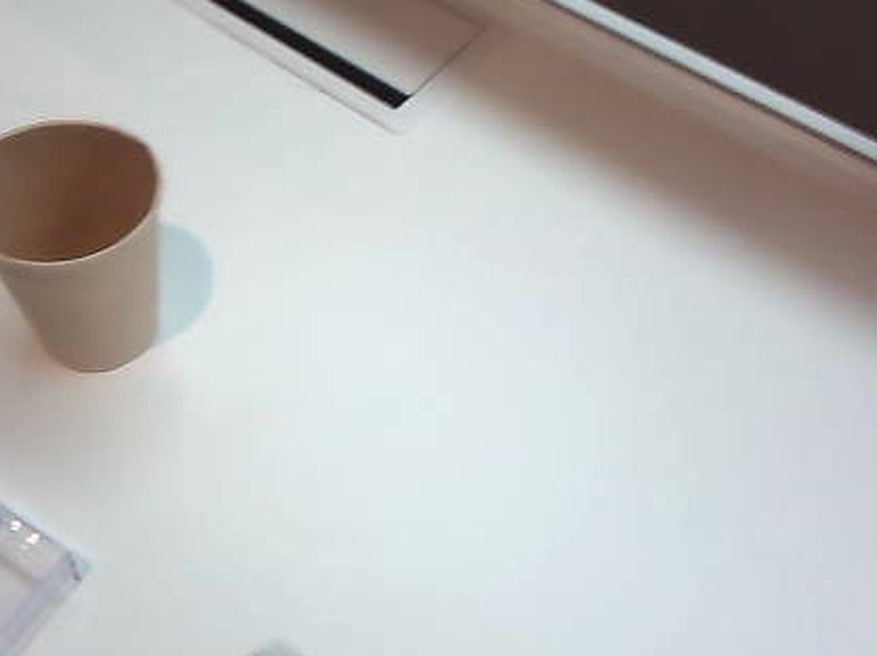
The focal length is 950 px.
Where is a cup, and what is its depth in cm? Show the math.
Position in the image: (59, 198)
Edge pixels: (54, 355), (57, 122)
Span in the image = sqrt((57 - 54)^2 + (355 - 122)^2) = 233 px
Physical span ≈ 10.0 cm
Distance from the camera = focal length * physical span / span in the image = 950 * 10.0 / 233 = 40.8 cm
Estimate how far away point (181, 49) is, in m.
0.551
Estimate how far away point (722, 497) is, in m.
0.406
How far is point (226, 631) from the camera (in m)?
0.361
